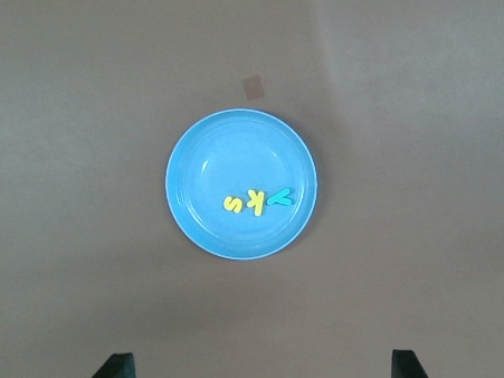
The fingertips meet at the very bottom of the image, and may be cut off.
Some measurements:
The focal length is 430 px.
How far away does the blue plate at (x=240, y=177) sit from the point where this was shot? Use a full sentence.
From the lens, the blue plate at (x=240, y=177) is about 0.586m away.
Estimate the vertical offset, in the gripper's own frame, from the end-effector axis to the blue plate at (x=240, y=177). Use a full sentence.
Viewed through the wrist-mounted camera, the blue plate at (x=240, y=177) is displaced vertically from the gripper's boresight by 0.050m up.
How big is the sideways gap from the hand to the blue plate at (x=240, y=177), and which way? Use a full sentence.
In the left-right direction, the blue plate at (x=240, y=177) is displaced from the claw by 0.061m to the left.
